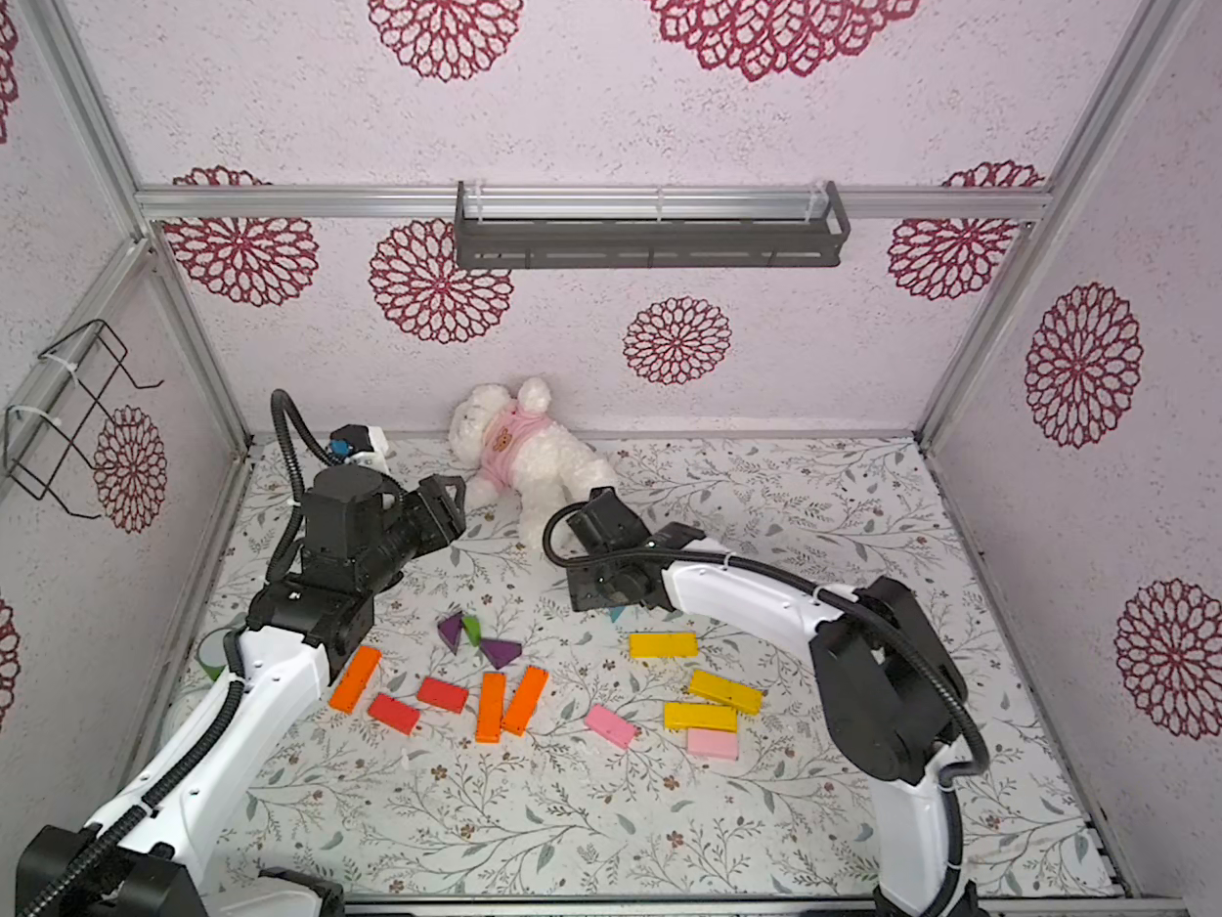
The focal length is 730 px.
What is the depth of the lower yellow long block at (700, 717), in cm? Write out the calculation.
Endpoints: (663, 714), (737, 720)
Actual span: about 9.3 cm
Apparent span = sqrt((737 - 663)^2 + (720 - 714)^2) = 74 px
Distance from the camera = focal length * actual span / apparent span = 730 * 9.3 / 74 = 91.7 cm
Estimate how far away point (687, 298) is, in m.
1.09
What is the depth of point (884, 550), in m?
1.09
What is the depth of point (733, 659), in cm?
97.8
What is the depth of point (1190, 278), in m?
0.77
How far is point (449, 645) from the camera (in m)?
0.98
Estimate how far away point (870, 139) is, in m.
0.90
